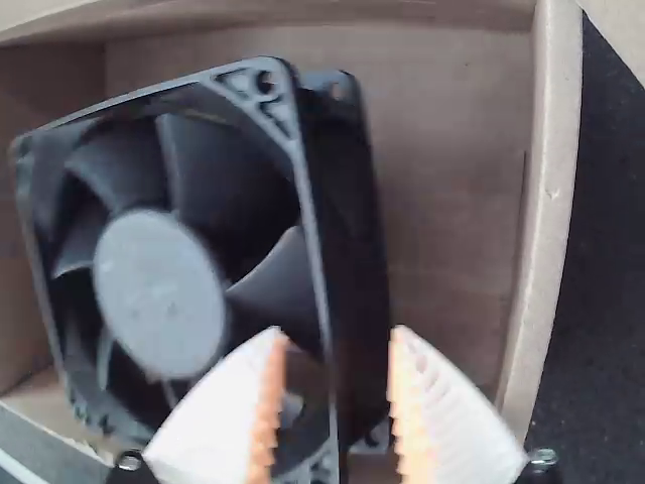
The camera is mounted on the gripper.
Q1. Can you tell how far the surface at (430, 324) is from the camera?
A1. 18.7 cm

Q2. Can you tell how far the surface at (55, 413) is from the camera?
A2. 16.1 cm

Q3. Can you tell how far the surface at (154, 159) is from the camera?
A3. 13.9 cm

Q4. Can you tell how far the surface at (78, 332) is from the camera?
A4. 15.8 cm

